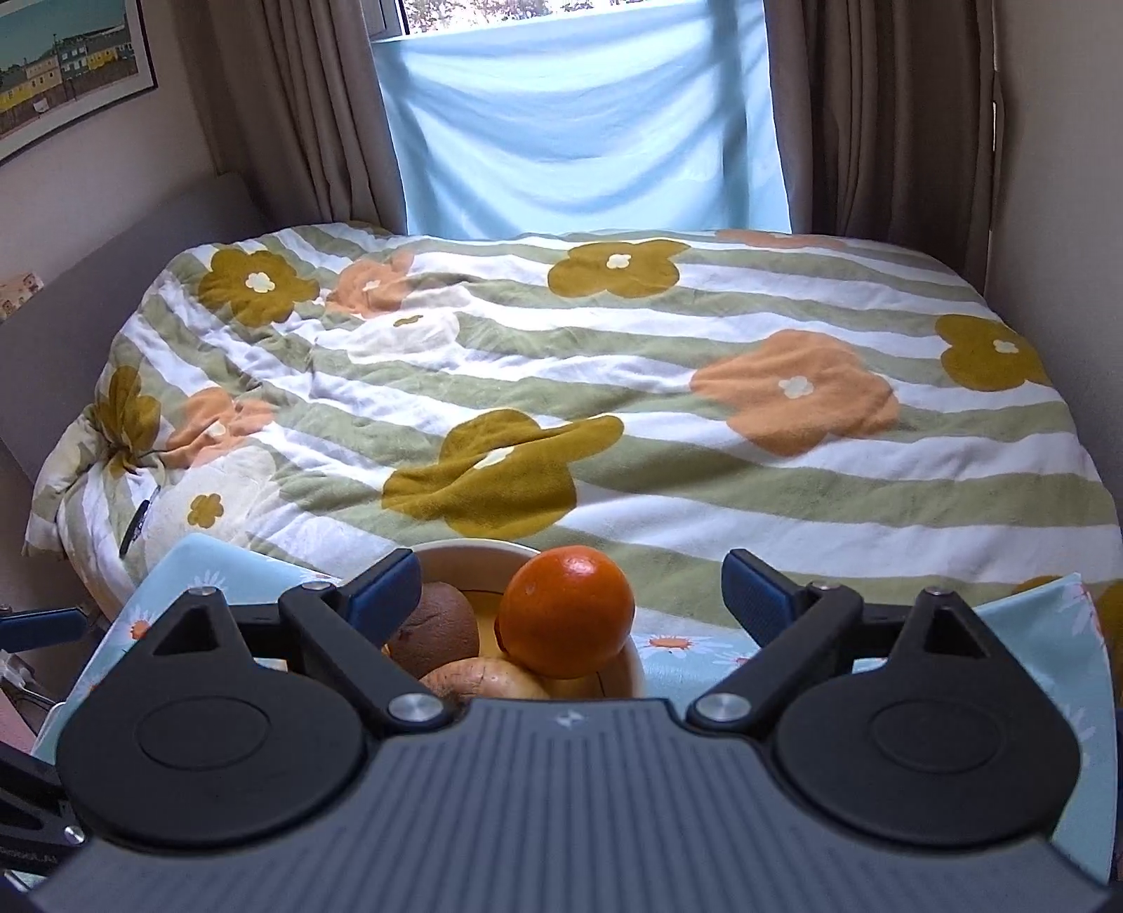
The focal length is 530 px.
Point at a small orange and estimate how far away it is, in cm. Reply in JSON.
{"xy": [567, 609], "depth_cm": 20.6}
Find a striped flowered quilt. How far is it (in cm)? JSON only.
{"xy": [325, 397], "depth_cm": 87.0}
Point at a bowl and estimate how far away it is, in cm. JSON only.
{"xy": [481, 569], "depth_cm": 29.0}
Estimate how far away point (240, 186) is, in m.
1.32
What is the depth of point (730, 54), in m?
1.02
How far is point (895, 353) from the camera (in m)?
0.69
